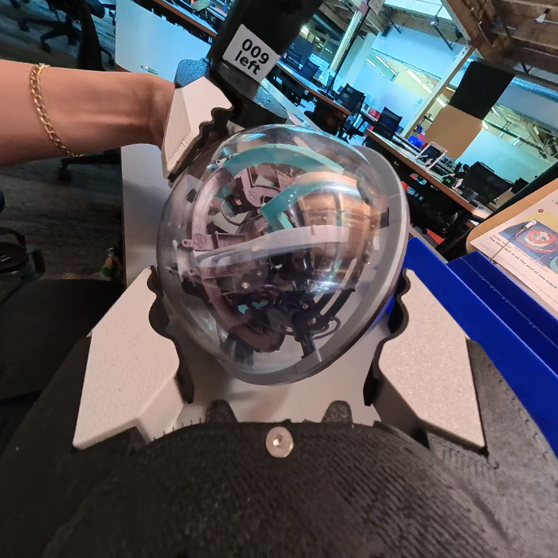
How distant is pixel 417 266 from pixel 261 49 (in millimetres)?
275

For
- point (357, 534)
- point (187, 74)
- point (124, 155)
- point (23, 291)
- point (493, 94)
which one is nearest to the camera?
point (357, 534)

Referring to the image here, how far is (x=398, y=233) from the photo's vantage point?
104mm

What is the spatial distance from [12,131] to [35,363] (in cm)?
18.2

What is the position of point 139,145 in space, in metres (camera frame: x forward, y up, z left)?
(0.331, 0.189, 0.197)

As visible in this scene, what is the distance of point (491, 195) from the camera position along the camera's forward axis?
87.13 inches

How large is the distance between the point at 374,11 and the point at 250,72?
12.065 ft

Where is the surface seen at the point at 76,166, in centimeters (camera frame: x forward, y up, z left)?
(129.1, 61.9, 111.4)

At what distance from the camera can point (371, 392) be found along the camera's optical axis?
7.5 centimetres

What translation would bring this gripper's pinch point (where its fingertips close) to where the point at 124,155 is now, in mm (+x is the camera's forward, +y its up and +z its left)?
(151, 146, 201)

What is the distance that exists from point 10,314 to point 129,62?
23.82 inches

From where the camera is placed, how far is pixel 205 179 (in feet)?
0.396

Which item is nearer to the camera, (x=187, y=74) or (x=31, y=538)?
(x=31, y=538)

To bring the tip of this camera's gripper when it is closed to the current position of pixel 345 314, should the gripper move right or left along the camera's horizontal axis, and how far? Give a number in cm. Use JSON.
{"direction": "right", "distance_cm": 2.9}

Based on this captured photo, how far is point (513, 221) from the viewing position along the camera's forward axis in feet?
1.361

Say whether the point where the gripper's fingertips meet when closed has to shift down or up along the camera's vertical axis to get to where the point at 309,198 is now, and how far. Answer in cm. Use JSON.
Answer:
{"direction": "up", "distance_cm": 2.3}

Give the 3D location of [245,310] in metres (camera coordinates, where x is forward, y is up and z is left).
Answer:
(0.111, -0.015, 0.016)

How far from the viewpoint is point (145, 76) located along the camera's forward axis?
0.666ft

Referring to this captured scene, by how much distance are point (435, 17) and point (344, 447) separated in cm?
805.6

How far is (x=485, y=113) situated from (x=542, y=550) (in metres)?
2.199

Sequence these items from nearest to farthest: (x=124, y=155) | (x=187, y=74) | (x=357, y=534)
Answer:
(x=357, y=534) < (x=187, y=74) < (x=124, y=155)

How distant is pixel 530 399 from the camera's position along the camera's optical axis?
213 millimetres

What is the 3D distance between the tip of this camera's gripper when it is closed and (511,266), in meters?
0.445

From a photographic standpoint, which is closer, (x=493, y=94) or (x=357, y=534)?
(x=357, y=534)

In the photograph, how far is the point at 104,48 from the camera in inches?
89.51

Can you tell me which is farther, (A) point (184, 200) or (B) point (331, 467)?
(A) point (184, 200)

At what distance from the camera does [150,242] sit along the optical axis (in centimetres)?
23.2
